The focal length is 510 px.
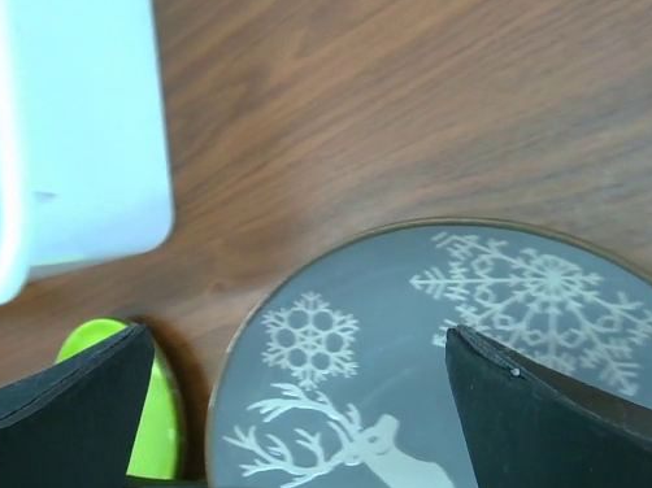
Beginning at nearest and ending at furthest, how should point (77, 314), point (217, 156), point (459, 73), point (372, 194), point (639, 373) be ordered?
point (639, 373) < point (459, 73) < point (372, 194) < point (217, 156) < point (77, 314)

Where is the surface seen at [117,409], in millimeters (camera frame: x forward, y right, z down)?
(118, -50, 40)

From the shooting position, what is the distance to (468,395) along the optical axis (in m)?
0.130

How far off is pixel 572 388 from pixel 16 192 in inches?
9.51

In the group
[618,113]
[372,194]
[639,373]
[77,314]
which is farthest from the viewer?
[77,314]

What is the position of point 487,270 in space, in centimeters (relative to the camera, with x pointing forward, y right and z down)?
(18.8, 5.9, 1.0)

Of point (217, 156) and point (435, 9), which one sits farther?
point (217, 156)

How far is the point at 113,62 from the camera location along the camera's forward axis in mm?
321

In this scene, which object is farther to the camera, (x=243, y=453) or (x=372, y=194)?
(x=372, y=194)

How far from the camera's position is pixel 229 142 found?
32.8cm

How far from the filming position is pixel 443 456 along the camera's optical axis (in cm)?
20.5

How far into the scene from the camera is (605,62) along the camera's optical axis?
21.2cm

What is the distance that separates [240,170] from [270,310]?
0.136 metres

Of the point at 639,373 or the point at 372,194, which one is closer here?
the point at 639,373

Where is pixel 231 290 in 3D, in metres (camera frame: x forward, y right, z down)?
(0.325, -0.061, 0.030)

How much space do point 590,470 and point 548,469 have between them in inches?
0.52

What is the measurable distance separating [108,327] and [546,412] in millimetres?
340

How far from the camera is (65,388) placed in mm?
92

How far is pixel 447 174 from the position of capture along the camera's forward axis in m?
0.247

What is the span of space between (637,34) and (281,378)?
198 millimetres

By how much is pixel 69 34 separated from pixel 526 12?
240 mm

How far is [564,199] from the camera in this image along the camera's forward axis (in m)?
0.219

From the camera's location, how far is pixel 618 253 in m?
0.207
